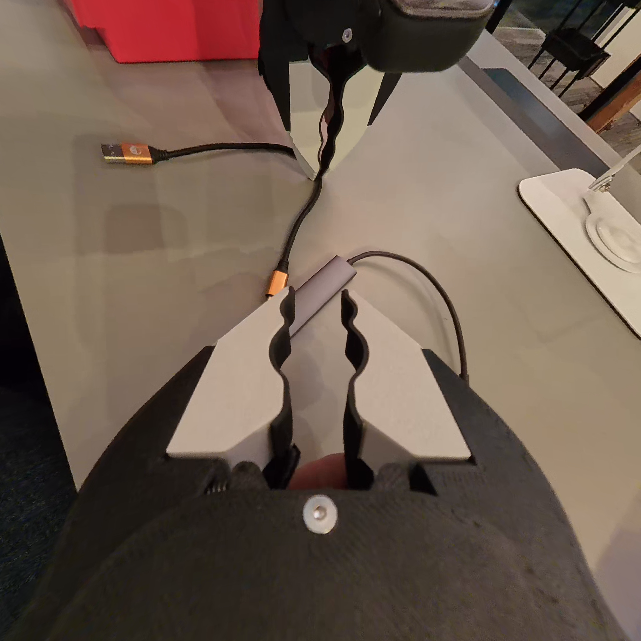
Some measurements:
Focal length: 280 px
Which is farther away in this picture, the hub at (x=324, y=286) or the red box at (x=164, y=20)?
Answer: The red box.
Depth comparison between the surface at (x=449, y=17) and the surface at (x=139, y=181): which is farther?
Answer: The surface at (x=139, y=181).
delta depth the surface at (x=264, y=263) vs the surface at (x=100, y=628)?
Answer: Approximately 0.17 meters.
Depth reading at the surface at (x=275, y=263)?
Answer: Approximately 0.21 meters.
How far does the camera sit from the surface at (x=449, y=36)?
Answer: Approximately 0.09 meters.
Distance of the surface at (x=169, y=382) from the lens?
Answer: Approximately 0.08 meters.
